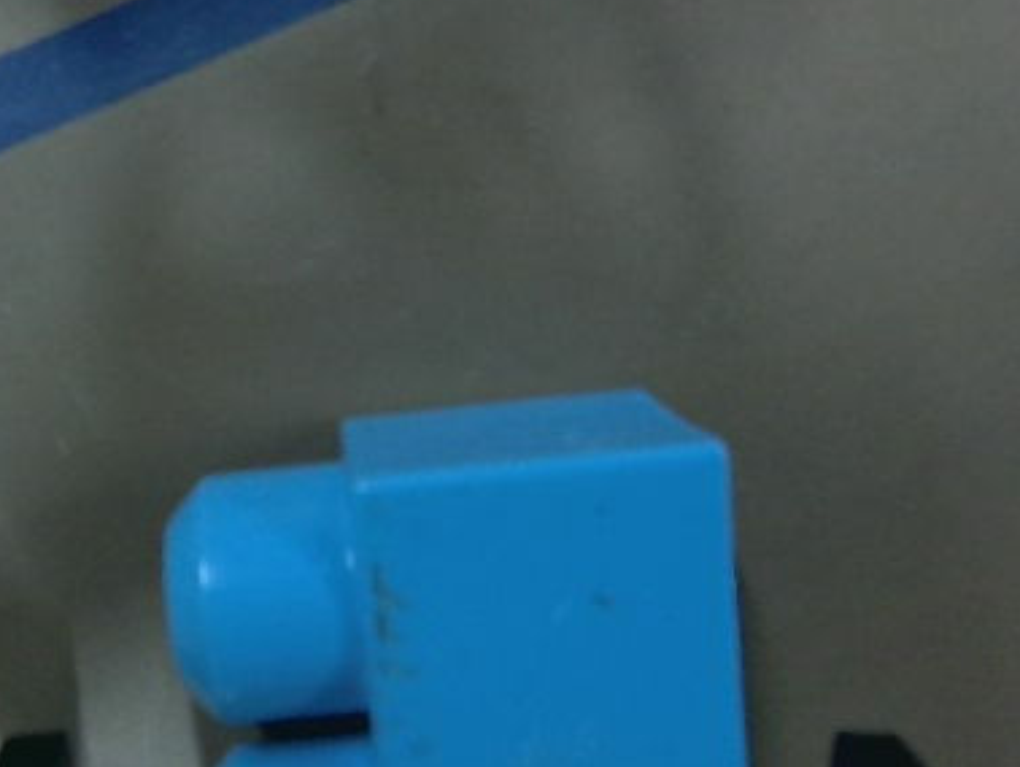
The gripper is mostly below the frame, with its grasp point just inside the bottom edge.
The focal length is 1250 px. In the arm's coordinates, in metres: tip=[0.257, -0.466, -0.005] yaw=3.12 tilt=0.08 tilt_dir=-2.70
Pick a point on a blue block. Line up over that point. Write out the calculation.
Blue block: at (503, 584)
Where the gripper would land: (460, 756)
Gap right in the image ≈ -0.001 m
Gap up in the image ≈ 0.033 m
Image right, in the arm's axes = (cos(yaw), sin(yaw)) = (cos(3.12), sin(3.12)) = (-1.000, 0.022)
Image up, in the arm's axes = (-sin(yaw), cos(yaw)) = (-0.022, -1.000)
Move = gap right × image right + gap up × image up = -0.001 × (-1.000, 0.022) + 0.033 × (-0.022, -1.000) = (0.000, -0.033) m
Goal = tip + move = (0.257, -0.466) + (0.000, -0.033) = (0.257, -0.499) m
Distance to move = √(0.000² + (-0.033)²) = 0.033 m
Lined up to begin with (within 0.02 m)? 0.033 ≥ 0.02, so no
